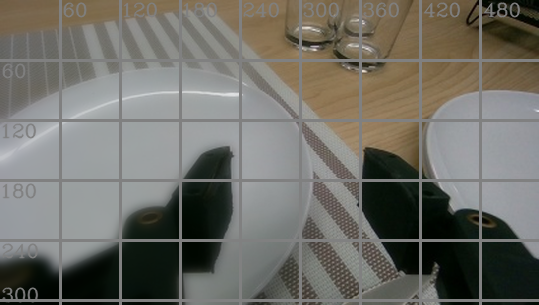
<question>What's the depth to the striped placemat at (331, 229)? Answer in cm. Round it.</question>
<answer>16 cm</answer>
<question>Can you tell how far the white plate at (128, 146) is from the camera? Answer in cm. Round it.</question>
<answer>19 cm</answer>
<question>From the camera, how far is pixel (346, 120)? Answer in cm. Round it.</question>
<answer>23 cm</answer>
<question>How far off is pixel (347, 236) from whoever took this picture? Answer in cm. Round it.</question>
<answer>16 cm</answer>
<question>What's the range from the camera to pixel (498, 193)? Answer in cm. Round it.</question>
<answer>18 cm</answer>
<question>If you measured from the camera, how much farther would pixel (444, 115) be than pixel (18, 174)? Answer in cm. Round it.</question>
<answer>4 cm</answer>
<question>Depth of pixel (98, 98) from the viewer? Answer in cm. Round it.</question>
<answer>21 cm</answer>
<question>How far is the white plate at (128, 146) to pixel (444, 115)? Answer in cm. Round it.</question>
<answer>23 cm</answer>
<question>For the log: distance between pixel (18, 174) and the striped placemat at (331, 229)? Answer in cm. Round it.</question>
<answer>19 cm</answer>
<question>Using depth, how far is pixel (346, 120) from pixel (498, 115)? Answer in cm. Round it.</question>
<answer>12 cm</answer>
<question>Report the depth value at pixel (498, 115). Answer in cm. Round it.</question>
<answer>23 cm</answer>
